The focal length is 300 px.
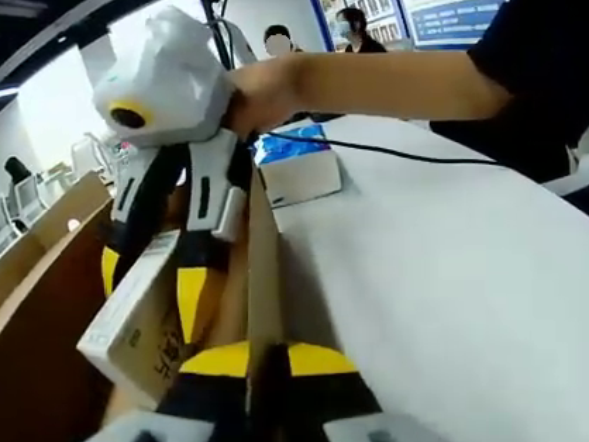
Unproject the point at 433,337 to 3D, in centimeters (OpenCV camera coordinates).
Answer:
(8.8, 7.2, 16.1)

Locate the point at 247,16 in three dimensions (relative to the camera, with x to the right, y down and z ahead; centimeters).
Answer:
(-59.2, -295.4, 350.6)

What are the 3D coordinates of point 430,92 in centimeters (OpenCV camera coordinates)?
(14.2, -12.8, 25.9)

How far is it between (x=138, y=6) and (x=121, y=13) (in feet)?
0.835

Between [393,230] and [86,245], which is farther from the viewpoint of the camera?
[393,230]

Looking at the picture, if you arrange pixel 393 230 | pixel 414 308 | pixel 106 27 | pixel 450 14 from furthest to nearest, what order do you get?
pixel 106 27 > pixel 450 14 > pixel 393 230 > pixel 414 308

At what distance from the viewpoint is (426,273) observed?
8.16 inches

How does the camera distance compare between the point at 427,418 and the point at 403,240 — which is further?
the point at 403,240

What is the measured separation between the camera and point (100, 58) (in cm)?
297.4

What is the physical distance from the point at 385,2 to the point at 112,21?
3.618 meters

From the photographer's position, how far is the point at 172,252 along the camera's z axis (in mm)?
178

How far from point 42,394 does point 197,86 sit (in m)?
0.223

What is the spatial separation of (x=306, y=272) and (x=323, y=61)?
18.9cm

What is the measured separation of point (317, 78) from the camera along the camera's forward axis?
0.247m

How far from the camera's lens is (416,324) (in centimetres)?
17.3

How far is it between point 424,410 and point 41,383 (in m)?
0.231

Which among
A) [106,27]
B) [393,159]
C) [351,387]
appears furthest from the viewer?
[106,27]

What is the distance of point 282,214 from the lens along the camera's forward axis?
338 millimetres

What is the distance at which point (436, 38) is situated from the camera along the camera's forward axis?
2.435m

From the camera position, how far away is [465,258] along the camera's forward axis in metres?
0.208

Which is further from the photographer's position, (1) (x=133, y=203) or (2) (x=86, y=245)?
(2) (x=86, y=245)

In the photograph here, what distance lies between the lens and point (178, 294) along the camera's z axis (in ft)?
0.531

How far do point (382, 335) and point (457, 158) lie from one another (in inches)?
11.36
